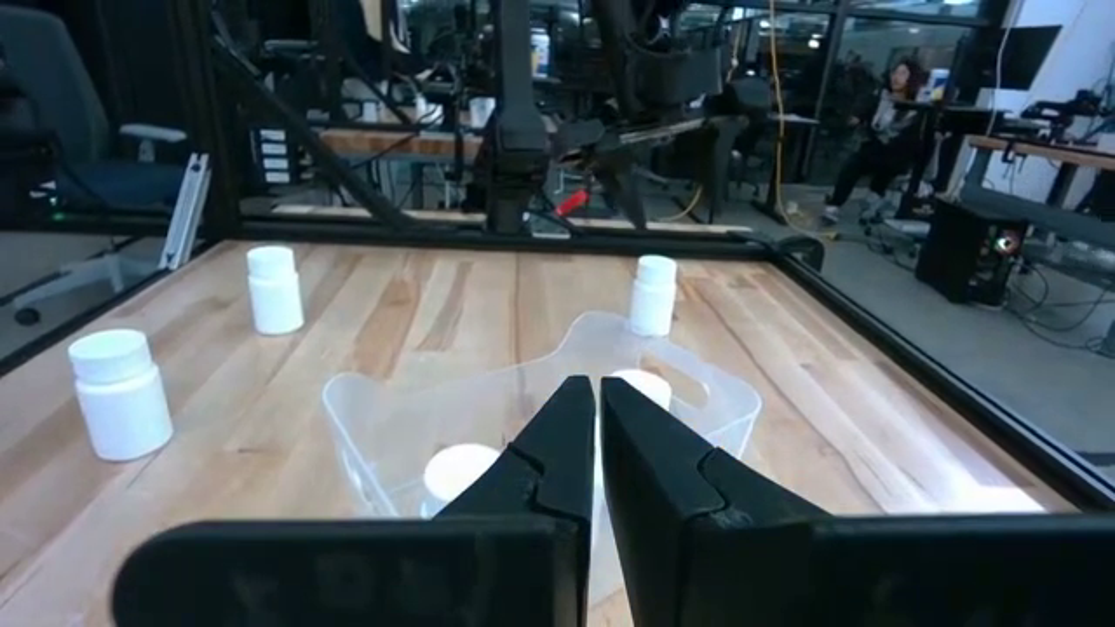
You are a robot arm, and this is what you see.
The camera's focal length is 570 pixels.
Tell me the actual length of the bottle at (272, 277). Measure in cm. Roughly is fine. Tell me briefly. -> Estimated 8 cm.
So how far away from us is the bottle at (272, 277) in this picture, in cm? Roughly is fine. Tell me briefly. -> Estimated at 48 cm.
